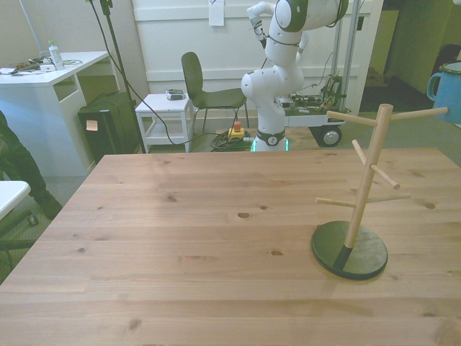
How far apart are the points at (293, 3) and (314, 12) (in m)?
0.066
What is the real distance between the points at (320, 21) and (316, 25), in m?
0.014
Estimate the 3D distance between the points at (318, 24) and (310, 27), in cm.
2.5
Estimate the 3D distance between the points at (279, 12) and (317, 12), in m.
0.101
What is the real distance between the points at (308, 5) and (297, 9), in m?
0.035
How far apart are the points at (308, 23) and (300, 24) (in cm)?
2.6
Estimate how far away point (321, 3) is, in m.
0.734
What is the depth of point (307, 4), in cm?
71.6
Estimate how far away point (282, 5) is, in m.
0.737
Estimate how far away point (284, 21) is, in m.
0.751
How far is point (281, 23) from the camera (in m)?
0.767
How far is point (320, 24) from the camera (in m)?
0.780
